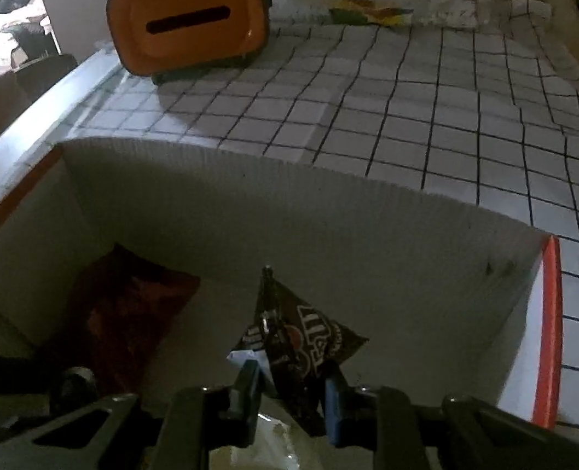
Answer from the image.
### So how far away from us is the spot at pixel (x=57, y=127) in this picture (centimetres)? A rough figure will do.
About 45 cm.

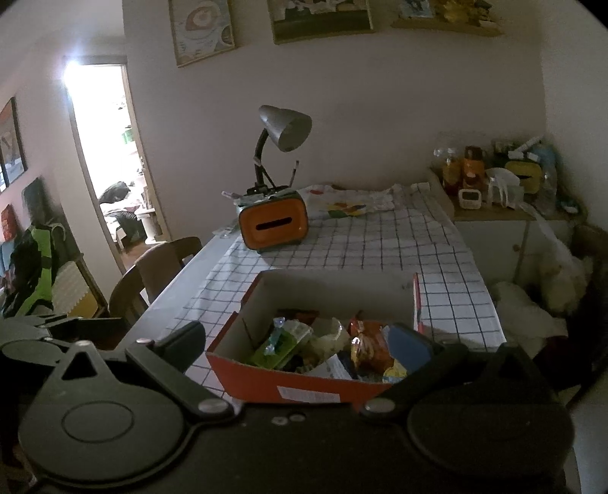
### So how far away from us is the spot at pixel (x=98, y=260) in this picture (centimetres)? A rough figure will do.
About 193 cm.

